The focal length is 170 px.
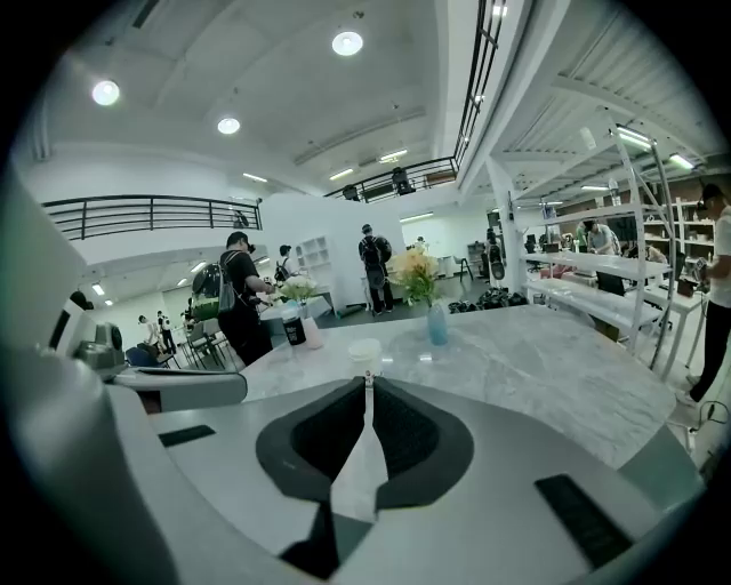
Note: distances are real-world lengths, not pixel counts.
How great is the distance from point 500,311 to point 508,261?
8.065ft

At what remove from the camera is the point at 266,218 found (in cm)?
401.0

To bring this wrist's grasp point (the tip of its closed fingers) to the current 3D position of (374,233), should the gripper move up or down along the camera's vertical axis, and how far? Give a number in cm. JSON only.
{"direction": "up", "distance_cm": 140.3}

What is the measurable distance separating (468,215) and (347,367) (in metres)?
5.459

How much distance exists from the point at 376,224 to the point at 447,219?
7.767ft

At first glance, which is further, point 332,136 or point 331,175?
point 331,175

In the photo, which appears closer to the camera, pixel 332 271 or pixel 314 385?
pixel 314 385

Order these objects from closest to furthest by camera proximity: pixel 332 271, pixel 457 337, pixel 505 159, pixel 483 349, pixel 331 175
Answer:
pixel 483 349, pixel 457 337, pixel 505 159, pixel 332 271, pixel 331 175

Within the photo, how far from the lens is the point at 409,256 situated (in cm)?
46.2

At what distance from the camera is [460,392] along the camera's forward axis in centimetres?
29.7

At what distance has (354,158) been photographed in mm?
4916

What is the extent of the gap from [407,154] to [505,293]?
513.6 cm

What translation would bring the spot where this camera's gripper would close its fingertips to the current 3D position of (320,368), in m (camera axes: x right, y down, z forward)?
(-0.148, 0.173, 0.397)

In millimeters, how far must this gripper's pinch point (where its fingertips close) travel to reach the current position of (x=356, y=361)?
260

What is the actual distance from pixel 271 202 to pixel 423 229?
4307 mm

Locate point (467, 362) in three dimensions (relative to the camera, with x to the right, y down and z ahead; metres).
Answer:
(0.241, 0.165, 0.378)

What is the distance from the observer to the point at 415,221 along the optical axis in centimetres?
475.2

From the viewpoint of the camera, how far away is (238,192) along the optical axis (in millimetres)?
3830

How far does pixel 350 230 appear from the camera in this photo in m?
3.667

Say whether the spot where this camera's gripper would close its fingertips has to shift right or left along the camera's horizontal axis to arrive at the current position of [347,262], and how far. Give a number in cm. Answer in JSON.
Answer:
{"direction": "left", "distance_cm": 48.9}

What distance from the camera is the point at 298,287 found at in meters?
0.629

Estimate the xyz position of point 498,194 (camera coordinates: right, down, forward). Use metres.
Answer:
(1.956, -1.544, 2.046)

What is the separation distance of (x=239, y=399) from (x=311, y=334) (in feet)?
1.756

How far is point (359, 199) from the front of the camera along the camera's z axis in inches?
192.91

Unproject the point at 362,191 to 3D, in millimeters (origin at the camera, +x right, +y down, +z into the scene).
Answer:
(-228, -3169, 4752)

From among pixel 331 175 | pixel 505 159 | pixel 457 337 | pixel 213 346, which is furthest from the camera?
pixel 331 175

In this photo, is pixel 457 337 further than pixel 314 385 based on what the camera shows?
Yes
